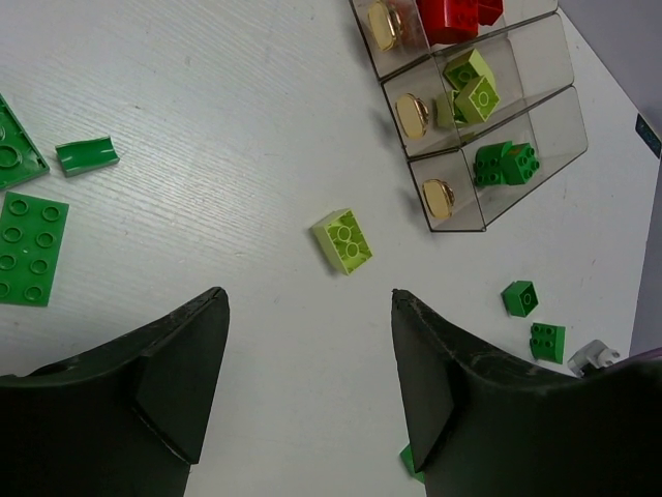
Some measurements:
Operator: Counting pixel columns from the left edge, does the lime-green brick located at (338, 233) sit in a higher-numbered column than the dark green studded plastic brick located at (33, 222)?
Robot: Yes.
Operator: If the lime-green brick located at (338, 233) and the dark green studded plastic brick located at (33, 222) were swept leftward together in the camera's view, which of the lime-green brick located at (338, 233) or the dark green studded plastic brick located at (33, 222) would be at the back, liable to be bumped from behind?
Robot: The lime-green brick.
